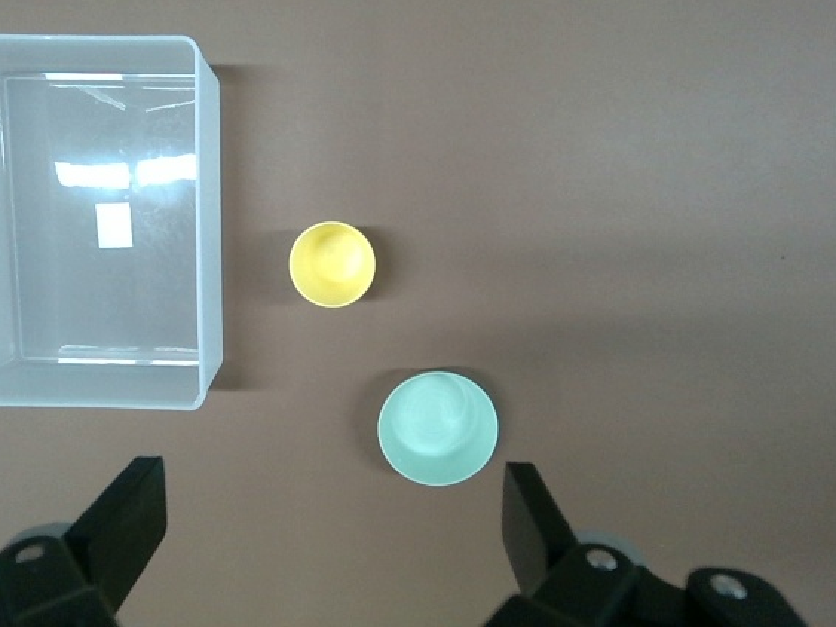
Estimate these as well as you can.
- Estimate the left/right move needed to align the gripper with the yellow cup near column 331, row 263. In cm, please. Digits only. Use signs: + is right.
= -3.1
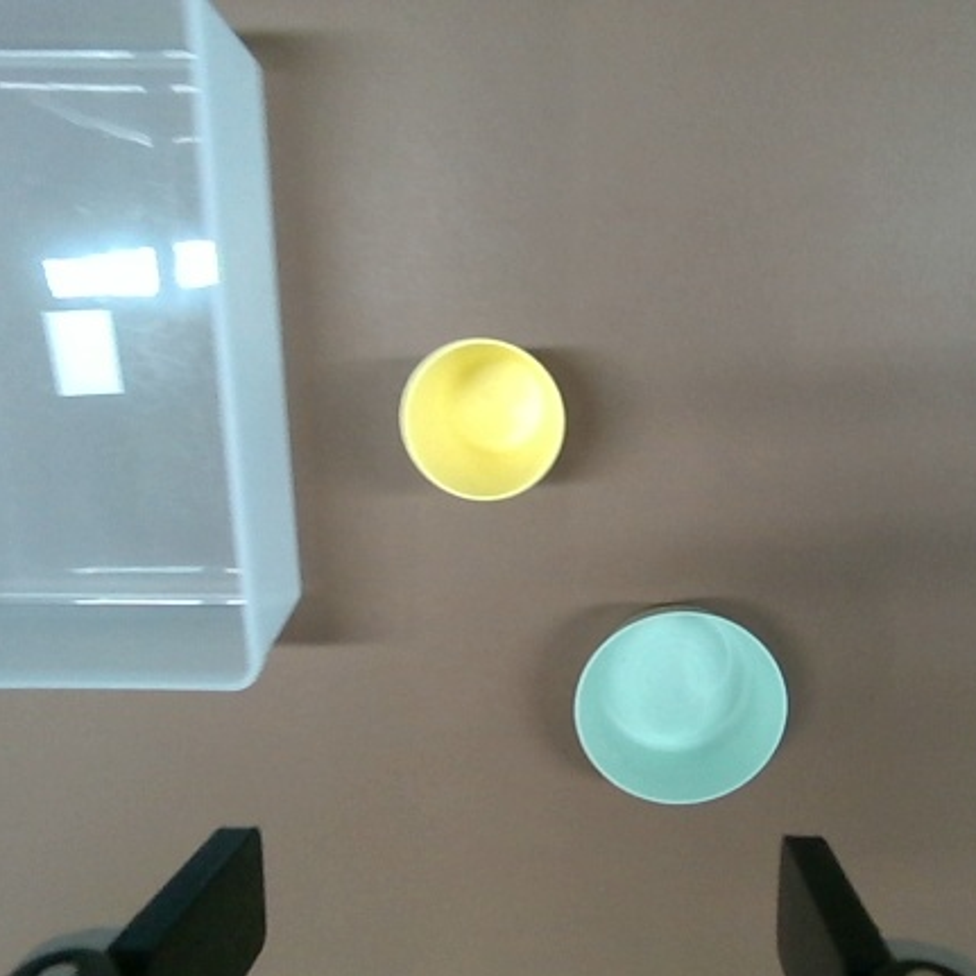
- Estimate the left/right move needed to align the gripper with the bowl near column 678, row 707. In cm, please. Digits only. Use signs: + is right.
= 7.2
